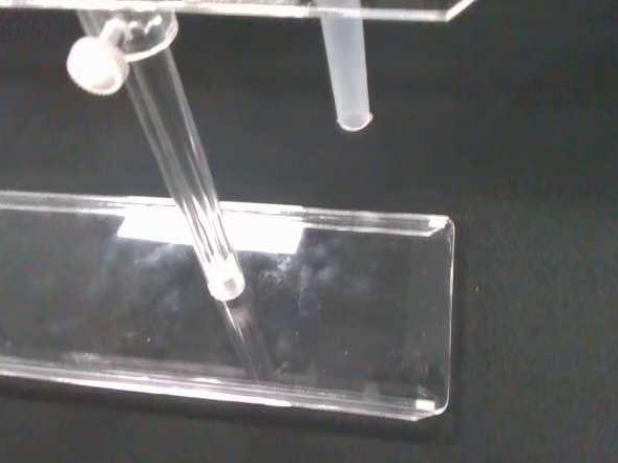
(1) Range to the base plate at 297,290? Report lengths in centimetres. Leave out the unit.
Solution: 28.7
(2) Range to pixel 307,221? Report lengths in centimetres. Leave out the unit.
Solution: 31.2
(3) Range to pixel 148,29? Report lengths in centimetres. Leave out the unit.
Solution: 17.1
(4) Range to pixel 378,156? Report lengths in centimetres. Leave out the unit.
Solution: 33.9
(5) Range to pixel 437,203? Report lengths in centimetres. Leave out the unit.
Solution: 31.5
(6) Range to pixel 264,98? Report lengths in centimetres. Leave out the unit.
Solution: 37.7
